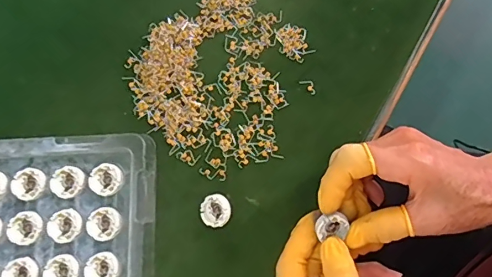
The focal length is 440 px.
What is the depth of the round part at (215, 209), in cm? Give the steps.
Endpoints: (216, 193), (216, 228)
Real size ≈ 2.6 cm
Size in pixels = 228 - 193 = 35 px
Depth = focal length · real size / size in pixels = 440 · 2.6 / 35 = 32.7 cm
